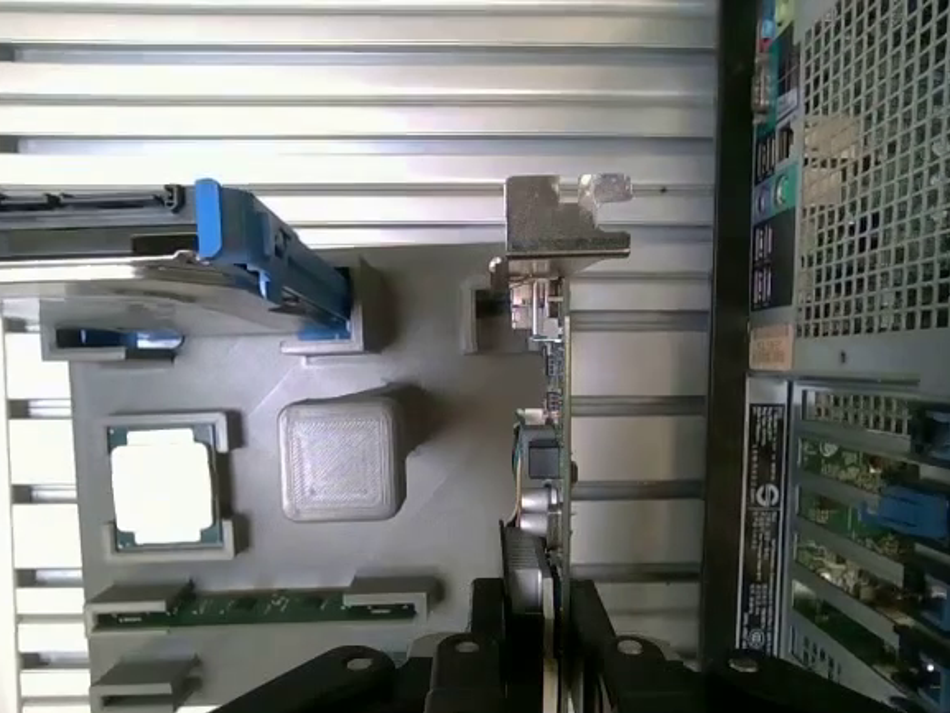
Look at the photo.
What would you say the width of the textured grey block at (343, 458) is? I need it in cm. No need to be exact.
About 3cm.

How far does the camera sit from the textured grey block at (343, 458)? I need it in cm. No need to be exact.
It's about 15cm away.

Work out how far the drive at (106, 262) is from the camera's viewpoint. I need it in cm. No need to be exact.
It's roughly 14cm from the lens.

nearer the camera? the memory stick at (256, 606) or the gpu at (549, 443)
The gpu is nearer.

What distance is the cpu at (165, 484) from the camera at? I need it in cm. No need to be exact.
The cpu at (165, 484) sits about 28cm away.

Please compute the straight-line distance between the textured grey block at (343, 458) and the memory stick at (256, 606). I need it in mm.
Around 166mm, point to point.

